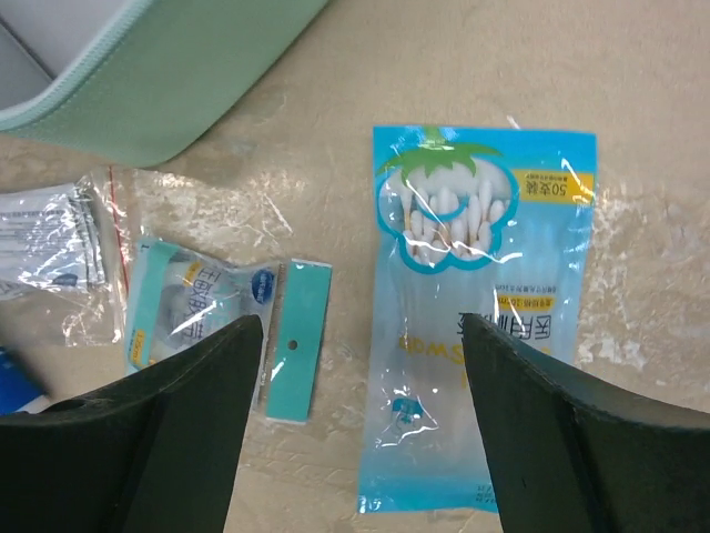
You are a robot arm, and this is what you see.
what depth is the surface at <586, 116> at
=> 0.186 m
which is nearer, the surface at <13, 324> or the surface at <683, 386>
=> the surface at <683, 386>
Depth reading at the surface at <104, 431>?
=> 0.062 m
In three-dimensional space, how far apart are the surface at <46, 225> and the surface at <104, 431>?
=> 0.199 m
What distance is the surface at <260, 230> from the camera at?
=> 0.210 m
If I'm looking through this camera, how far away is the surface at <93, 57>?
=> 0.128 m
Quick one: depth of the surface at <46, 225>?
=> 0.214 m
